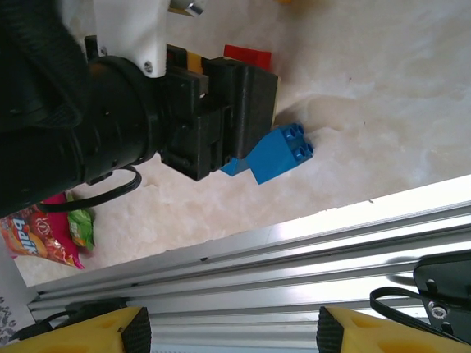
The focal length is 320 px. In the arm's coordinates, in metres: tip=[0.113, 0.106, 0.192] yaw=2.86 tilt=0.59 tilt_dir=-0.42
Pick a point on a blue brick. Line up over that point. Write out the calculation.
Blue brick: at (284, 148)
Spot straight below the gripper: (372, 171)
Gap right in the image ≈ -0.058 m
Gap up in the image ≈ 0.017 m
Image right, in the arm's axes = (cos(yaw), sin(yaw)) = (cos(2.86), sin(2.86)) = (-0.961, 0.278)
Image up, in the arm's axes = (-sin(yaw), cos(yaw)) = (-0.278, -0.961)
Move = gap right · image right + gap up · image up = -0.058 · (-0.961, 0.278) + 0.017 · (-0.278, -0.961) = (0.051, -0.032) m
Goal = tip + move = (0.113, 0.106) + (0.051, -0.032) = (0.164, 0.074) m
Length of the move = √(0.051² + (-0.032)²) = 0.060 m
Lined up to begin with (within 0.02 m)? 0.060 ≥ 0.02, so no
